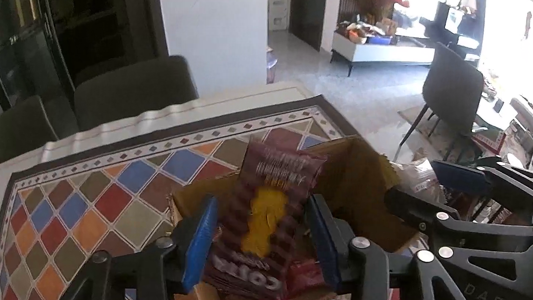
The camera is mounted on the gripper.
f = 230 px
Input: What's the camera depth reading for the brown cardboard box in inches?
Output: 11.7 inches
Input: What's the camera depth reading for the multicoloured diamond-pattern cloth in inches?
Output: 14.1 inches
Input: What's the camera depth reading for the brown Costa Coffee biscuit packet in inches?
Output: 4.1 inches
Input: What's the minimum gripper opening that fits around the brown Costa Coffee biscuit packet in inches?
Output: 1.4 inches
